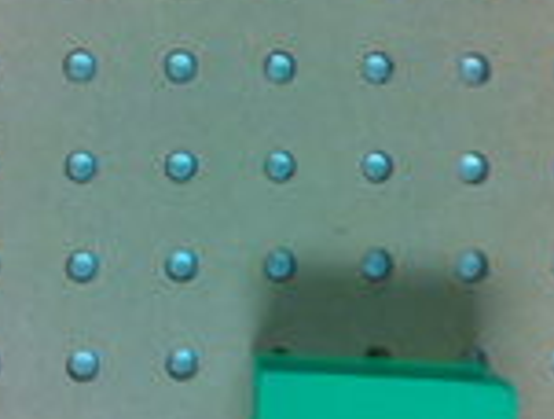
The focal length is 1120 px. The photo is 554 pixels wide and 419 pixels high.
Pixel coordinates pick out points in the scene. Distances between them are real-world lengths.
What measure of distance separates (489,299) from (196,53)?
3.84 inches

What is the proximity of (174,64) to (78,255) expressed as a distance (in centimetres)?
5.4

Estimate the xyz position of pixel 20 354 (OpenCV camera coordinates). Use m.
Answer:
(-0.064, 0.036, 0.279)

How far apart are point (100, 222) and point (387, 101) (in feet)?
0.258

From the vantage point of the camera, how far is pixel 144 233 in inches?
11.08

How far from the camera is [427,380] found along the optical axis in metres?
0.258

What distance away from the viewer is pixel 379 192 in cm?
28.7

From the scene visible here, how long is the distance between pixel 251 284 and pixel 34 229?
5.6 cm

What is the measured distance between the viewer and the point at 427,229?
288mm

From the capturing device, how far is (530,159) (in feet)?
0.952

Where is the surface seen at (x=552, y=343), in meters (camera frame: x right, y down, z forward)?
(0.071, 0.034, 0.292)

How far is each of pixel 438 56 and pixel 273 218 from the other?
0.059 metres

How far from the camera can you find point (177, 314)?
283mm

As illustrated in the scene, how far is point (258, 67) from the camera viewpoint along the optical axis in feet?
0.928

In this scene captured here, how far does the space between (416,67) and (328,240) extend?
49 millimetres

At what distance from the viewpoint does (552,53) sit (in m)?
0.290

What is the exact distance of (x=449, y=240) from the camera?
0.289m

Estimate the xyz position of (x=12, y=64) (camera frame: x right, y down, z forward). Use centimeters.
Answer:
(-6.5, -3.6, 27.7)
